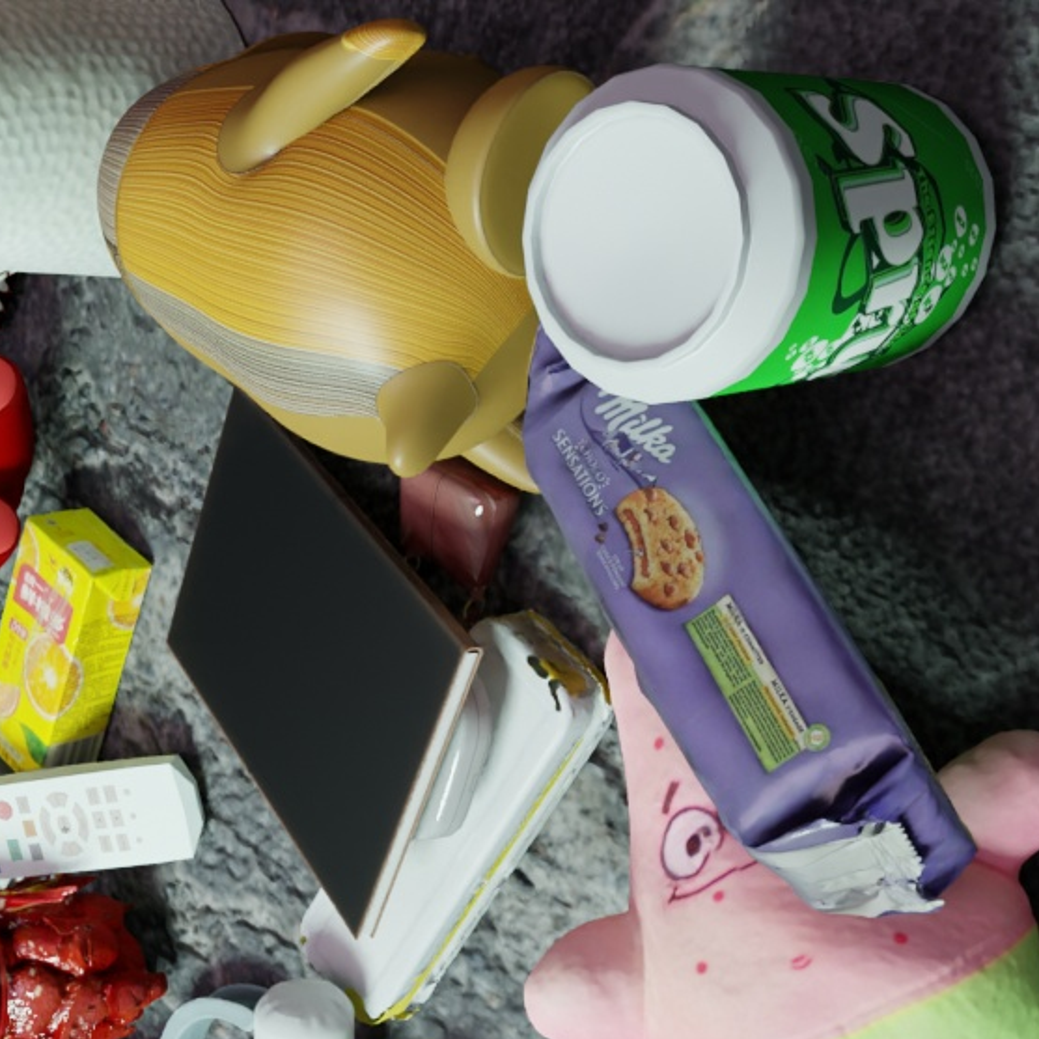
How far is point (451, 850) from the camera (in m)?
0.694
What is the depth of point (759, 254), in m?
0.450
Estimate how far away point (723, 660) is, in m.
0.496
